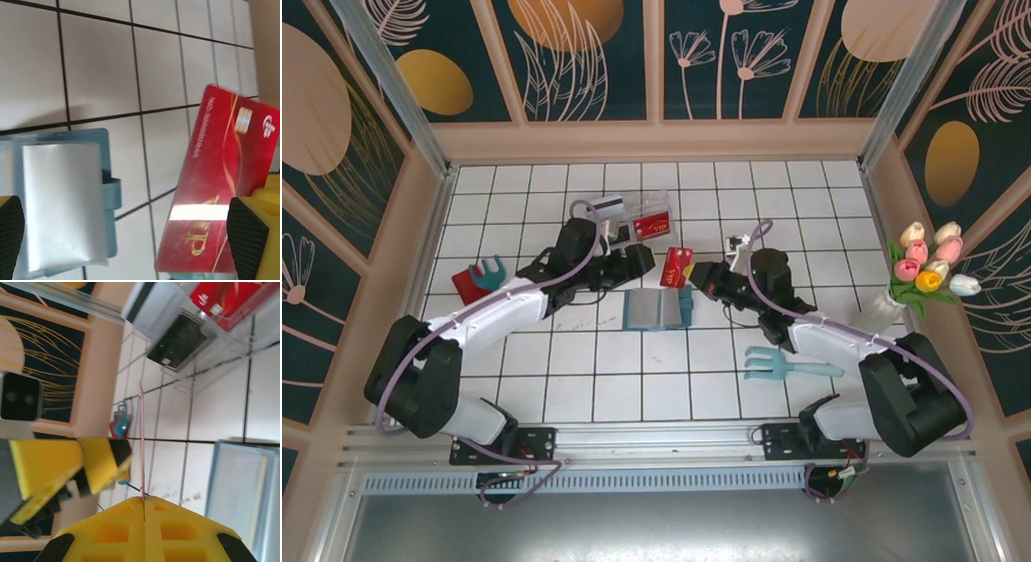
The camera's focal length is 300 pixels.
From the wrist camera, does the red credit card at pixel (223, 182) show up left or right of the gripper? Hmm, right.
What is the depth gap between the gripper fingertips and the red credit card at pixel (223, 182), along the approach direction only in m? Close to 0.038 m.
